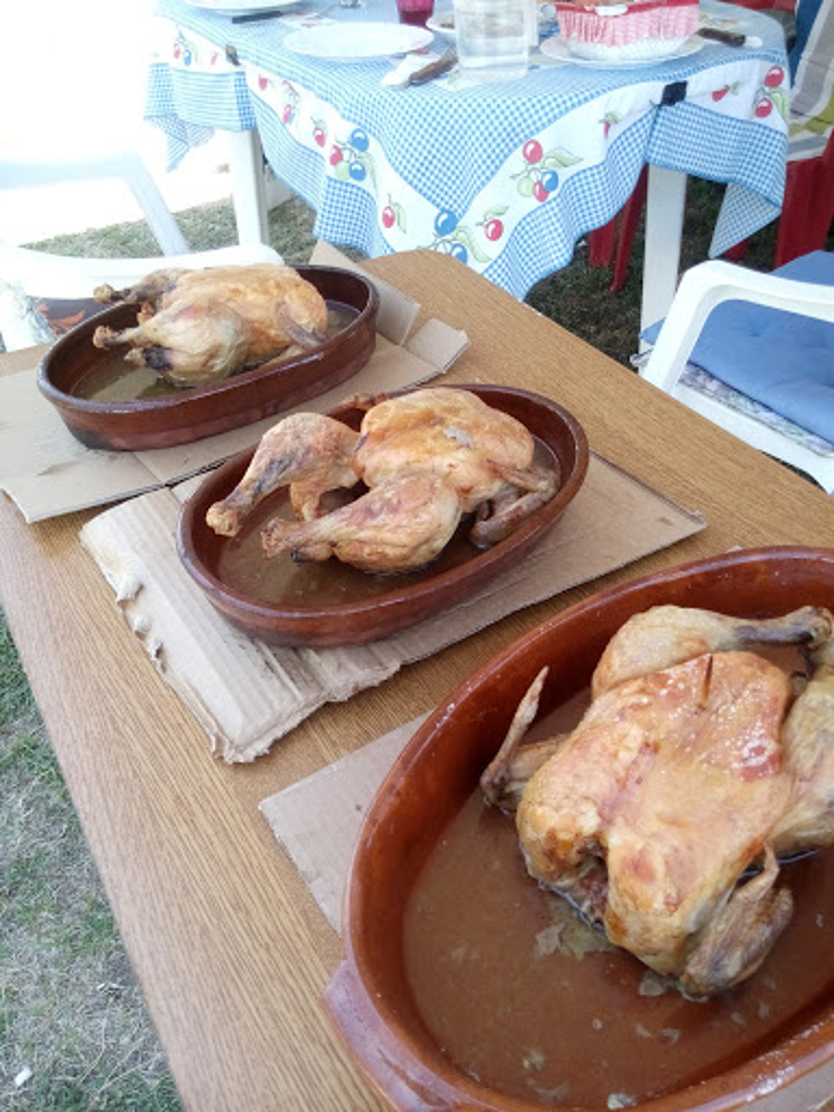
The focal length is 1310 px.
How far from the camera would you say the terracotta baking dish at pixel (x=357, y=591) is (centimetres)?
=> 116.4 centimetres from the camera.
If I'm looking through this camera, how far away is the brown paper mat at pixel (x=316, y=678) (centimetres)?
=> Depth: 112.5 centimetres.
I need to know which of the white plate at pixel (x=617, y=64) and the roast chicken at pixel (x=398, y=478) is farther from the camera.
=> I'd go with the white plate.
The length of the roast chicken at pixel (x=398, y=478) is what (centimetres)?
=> I'd say 30.8 centimetres.
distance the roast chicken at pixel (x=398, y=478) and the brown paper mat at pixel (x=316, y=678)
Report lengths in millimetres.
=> About 192 millimetres.
